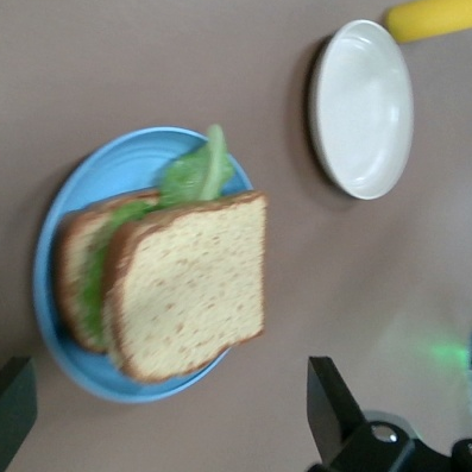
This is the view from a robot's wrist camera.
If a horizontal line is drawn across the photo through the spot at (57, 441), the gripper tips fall above it.
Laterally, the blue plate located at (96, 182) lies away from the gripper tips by 2.5 inches left.
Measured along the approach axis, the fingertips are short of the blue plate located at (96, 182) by 6.5 inches.
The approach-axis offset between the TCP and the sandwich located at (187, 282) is 5.7 inches.
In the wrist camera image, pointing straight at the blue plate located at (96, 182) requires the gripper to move up.
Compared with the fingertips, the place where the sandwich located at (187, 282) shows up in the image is higher.
